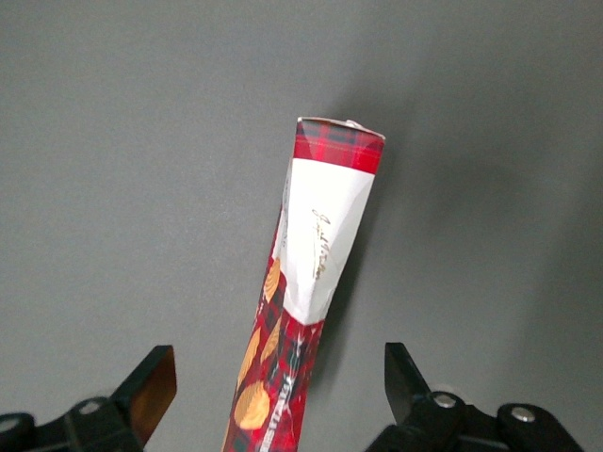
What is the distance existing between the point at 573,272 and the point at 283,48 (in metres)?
0.269

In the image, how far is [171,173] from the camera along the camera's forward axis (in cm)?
26.6

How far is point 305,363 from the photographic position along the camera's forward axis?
0.558ft

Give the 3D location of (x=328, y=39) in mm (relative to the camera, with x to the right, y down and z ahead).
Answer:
(16, -131, 249)

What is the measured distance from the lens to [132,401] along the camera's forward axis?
11.4 cm

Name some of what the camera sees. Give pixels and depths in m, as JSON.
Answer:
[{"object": "box", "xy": [317, 235], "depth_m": 0.157}]

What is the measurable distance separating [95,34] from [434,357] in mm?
343

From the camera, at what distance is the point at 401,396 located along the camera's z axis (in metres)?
0.121

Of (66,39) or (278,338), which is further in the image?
(66,39)

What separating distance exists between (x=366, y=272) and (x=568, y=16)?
22.0cm

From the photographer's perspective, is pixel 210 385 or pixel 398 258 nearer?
pixel 398 258

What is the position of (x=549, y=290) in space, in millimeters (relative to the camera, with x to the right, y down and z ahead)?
(187, 45, 276)

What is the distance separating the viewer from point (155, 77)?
25.6 centimetres

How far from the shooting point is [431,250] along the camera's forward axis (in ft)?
0.893

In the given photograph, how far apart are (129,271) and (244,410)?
0.483ft

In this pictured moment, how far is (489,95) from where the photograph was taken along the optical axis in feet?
0.830

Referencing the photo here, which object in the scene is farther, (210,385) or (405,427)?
(210,385)

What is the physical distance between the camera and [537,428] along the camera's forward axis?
0.294 ft
